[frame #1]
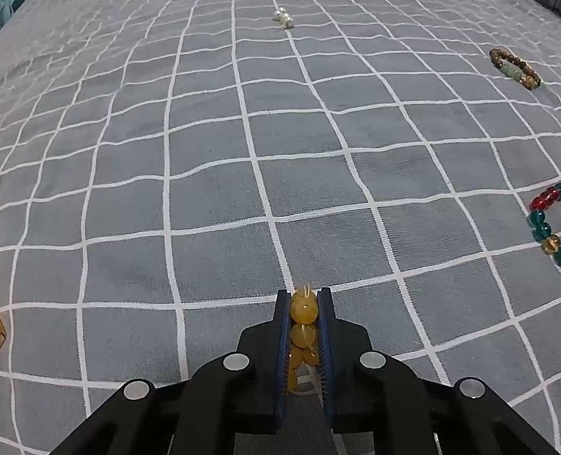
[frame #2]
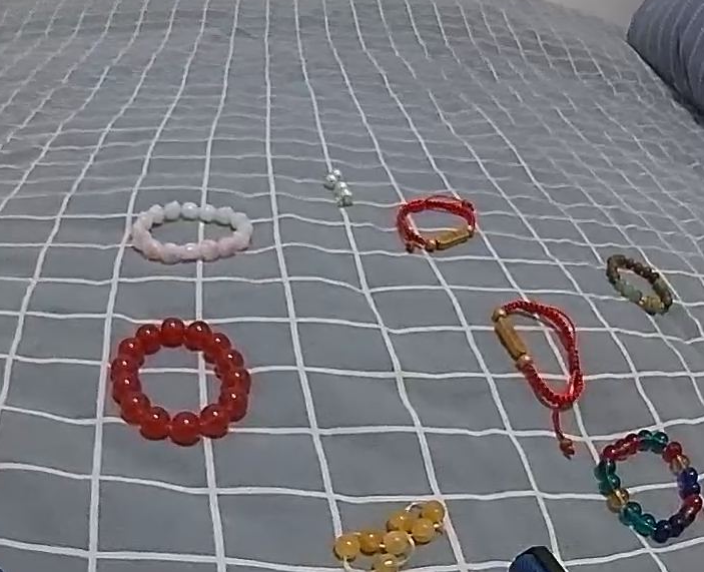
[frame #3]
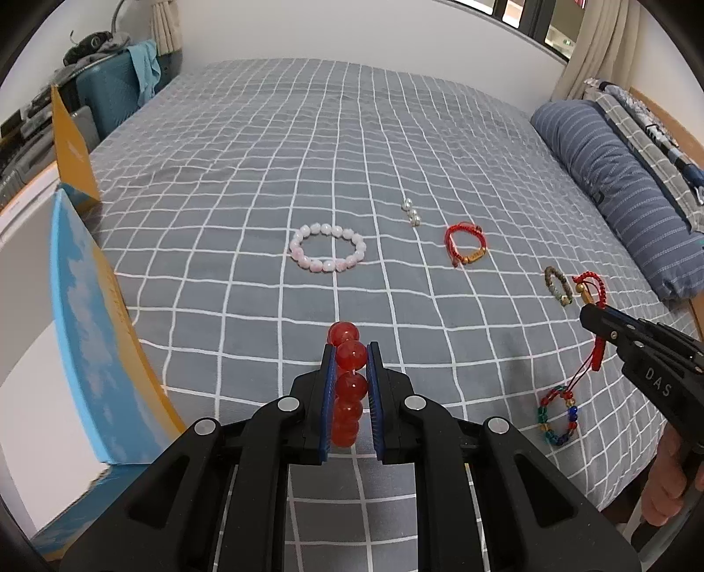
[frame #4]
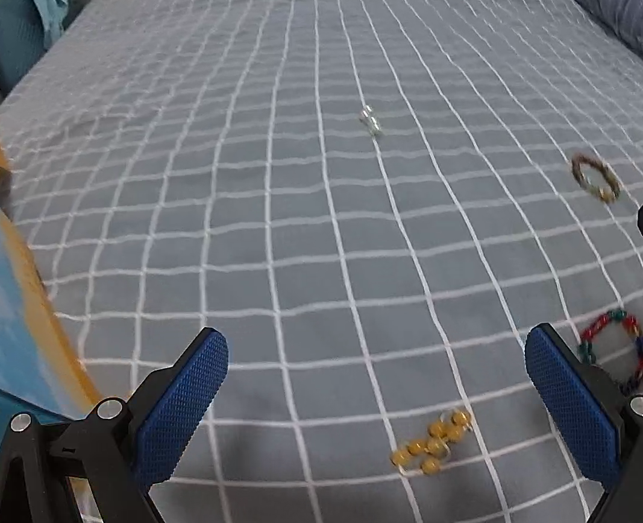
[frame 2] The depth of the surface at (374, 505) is 0.246 meters.
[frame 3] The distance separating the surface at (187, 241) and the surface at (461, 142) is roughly 0.639 meters.
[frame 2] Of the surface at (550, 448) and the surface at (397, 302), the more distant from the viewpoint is the surface at (397, 302).
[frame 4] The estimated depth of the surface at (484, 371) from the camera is 0.203 meters.
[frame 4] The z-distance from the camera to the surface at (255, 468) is 0.178 meters.
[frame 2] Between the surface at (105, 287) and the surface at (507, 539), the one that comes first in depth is the surface at (507, 539).
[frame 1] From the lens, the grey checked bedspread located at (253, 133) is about 0.177 meters away.
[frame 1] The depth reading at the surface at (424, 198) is 0.152 meters.
